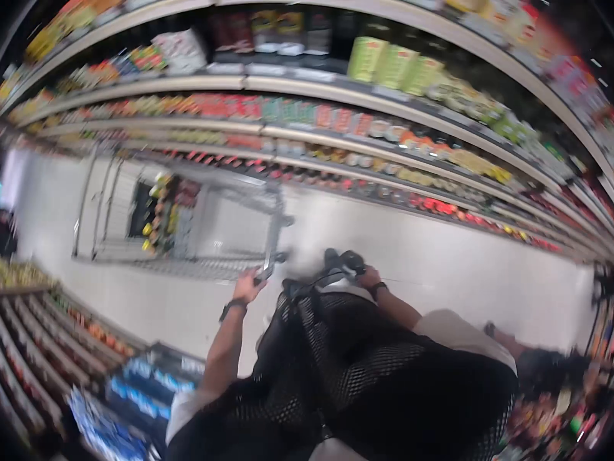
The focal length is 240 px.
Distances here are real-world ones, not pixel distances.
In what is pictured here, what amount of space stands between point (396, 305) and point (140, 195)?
1.056 meters

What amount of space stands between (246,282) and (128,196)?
2.159 feet

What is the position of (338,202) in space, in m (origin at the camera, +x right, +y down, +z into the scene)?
(0.203, -0.178, 1.496)

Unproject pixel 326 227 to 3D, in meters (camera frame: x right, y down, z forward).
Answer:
(0.127, -0.019, 1.571)

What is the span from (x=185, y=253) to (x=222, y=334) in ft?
2.394

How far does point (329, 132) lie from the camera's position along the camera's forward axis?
0.795m

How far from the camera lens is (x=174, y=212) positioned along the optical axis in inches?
37.71

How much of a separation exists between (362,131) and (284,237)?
97.0 centimetres

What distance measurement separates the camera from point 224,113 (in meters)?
0.776

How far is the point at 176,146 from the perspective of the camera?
1.185m

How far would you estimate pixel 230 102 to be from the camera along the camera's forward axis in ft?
2.288

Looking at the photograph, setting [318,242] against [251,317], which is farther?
[318,242]

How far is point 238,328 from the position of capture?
0.537 metres

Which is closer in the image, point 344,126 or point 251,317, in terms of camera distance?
point 344,126

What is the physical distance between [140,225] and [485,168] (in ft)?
4.878

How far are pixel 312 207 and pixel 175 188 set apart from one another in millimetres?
847

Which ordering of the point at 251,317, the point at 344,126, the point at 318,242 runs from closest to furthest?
the point at 344,126 < the point at 251,317 < the point at 318,242

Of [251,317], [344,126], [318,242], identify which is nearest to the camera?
[344,126]

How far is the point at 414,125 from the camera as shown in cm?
63.8

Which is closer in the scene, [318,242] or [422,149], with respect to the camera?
[422,149]

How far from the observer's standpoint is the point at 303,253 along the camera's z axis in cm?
159.6

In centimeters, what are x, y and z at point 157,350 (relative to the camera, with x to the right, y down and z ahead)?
(-110.8, 89.2, 132.8)

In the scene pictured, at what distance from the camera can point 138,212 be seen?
2.774ft
